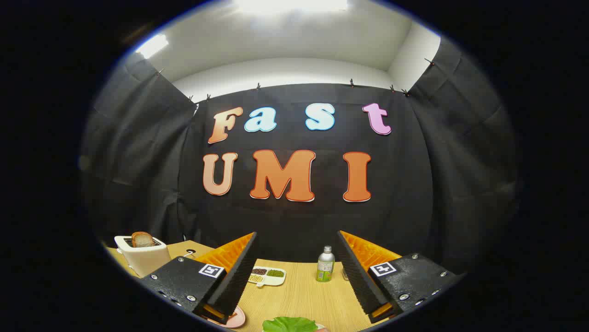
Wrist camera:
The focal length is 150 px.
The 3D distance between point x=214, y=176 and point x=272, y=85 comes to 42.9 in.
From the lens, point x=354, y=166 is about 31.6 in away.
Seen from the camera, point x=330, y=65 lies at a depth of 50.6 in.
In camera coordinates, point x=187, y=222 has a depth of 35.2 in.
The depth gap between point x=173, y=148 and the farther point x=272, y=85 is 11.5 in.
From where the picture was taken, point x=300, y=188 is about 31.6 in away.
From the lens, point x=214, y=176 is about 36.7 in away.
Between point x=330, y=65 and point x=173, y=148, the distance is 73.8 in.
